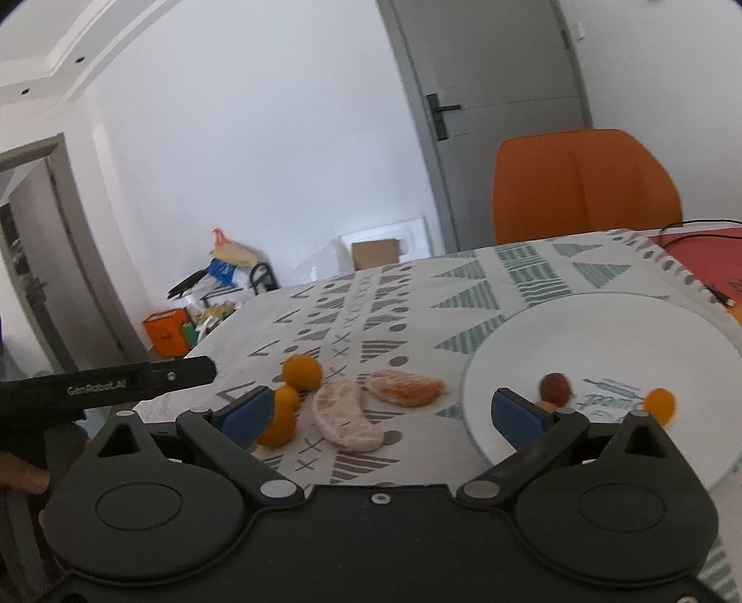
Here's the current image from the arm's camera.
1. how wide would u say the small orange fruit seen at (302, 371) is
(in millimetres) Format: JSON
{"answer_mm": 38}
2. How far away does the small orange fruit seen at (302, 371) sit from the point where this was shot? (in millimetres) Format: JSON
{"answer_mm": 310}
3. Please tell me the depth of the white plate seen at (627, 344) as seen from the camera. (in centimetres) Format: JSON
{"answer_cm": 22.7}
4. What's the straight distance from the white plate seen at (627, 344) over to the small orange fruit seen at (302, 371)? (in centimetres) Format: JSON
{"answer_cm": 28.4}
